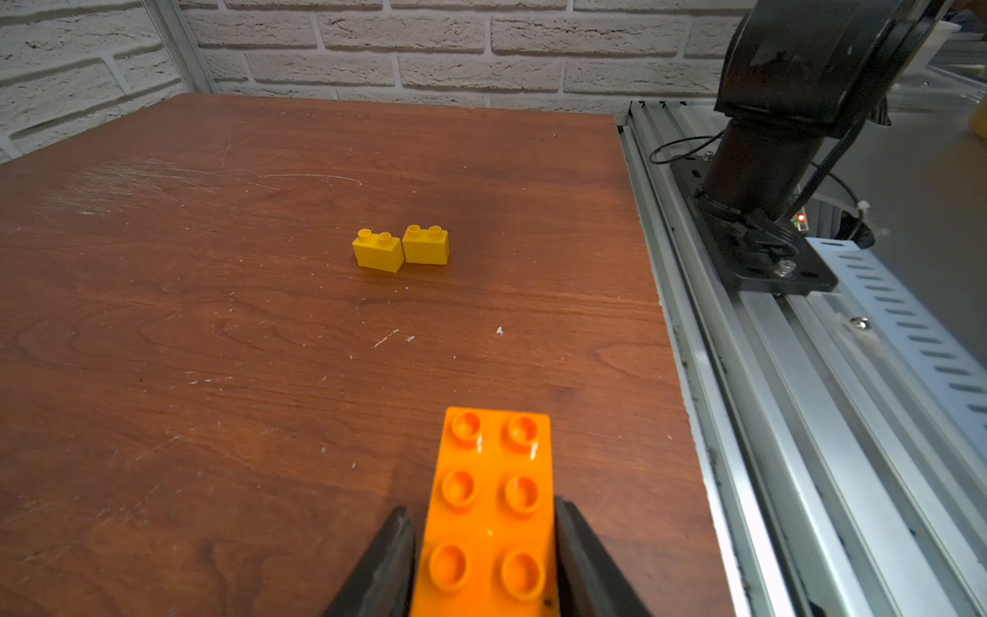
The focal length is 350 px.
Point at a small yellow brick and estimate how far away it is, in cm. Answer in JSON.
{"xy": [426, 242], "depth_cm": 24.7}
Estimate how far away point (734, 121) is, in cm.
26.1
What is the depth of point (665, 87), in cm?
50.8
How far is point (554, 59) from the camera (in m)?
0.507
